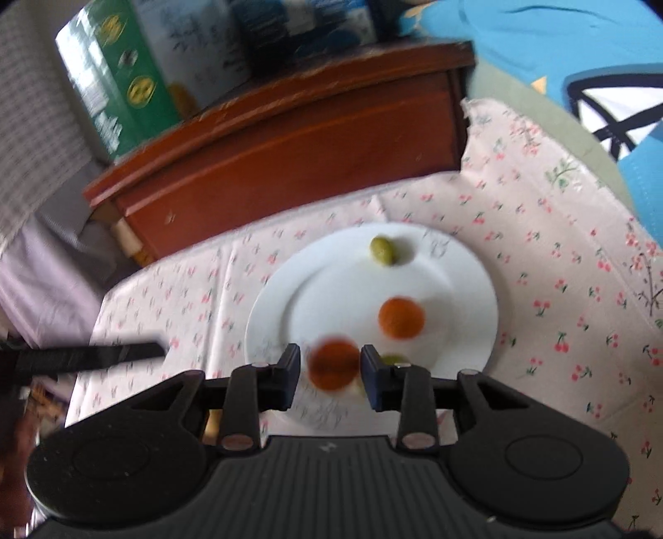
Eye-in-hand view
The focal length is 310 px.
How far off is the white plate at pixel (x=463, y=290) from whoever took this picture?
(1) 0.226 metres (2) 0.850 metres (3) 0.439 metres
(1)
Quick one: the green fruit at pixel (x=383, y=249) or the orange fruit at pixel (x=400, y=318), which is farther out from the camera?
(1) the green fruit (2) the orange fruit
(1)
0.5 metres: is the spot at (x=331, y=321) farther than that from the camera?
(1) Yes (2) No
(2)
How far does the camera sit from the spot at (x=82, y=299)?
(1) 0.471 metres (2) 0.046 metres (3) 0.217 metres (4) 0.100 metres
(1)
Depth reading at the spot at (x=95, y=383)?
(1) 0.288 metres (2) 0.406 metres
(1)
If you measured from the camera, would the spot at (x=119, y=385) or the spot at (x=168, y=249) be closer?
(1) the spot at (x=119, y=385) (2) the spot at (x=168, y=249)
(1)
From this vantage point, how far off is the spot at (x=411, y=98)?
(1) 0.174 metres (2) 0.286 metres
(2)
Camera-to-spot at (x=323, y=140) range?
(1) 0.548 metres (2) 0.314 metres
(2)
